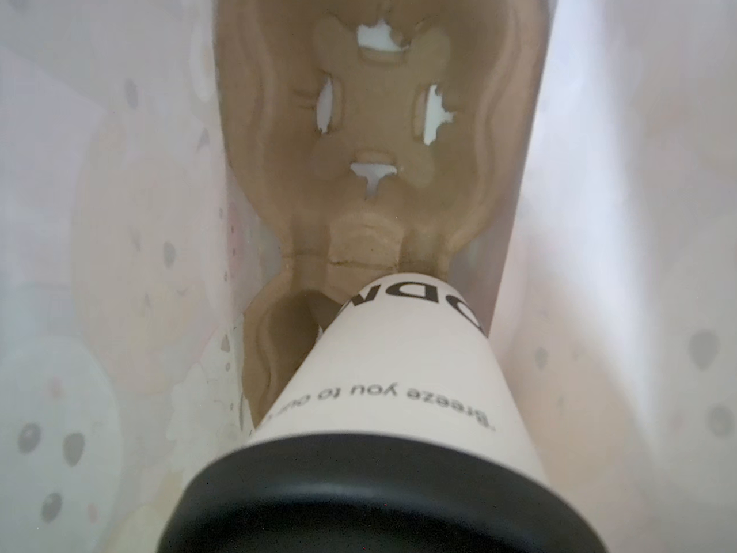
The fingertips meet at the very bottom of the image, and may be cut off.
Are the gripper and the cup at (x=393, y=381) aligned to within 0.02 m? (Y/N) N
